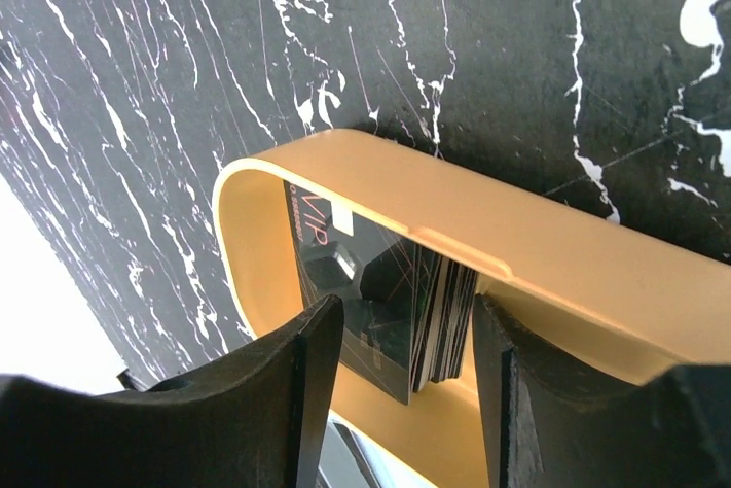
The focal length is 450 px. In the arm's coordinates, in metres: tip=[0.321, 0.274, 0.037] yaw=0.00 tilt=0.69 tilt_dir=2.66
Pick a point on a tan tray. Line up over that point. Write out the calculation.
Tan tray: at (637, 304)
Spot straight below the gripper: (405, 304)
Error right in the picture ≈ 0.068 m
Error up in the picture ≈ 0.041 m
Picture right, in the arm's axes = (cos(yaw), sin(yaw)) = (cos(0.00), sin(0.00)) = (1.000, 0.000)
Picture up, in the arm's axes = (-sin(yaw), cos(yaw)) = (0.000, 1.000)
Move = error right · picture right + error up · picture up = 0.068 · (1.000, 0.000) + 0.041 · (0.000, 1.000) = (0.068, 0.041) m
Target = tip + move = (0.321, 0.274) + (0.068, 0.041) = (0.389, 0.315) m
Distance to move = √(0.068² + 0.041²) = 0.079 m
Lined up already (within 0.02 m)? 0.079 ≥ 0.02, so no
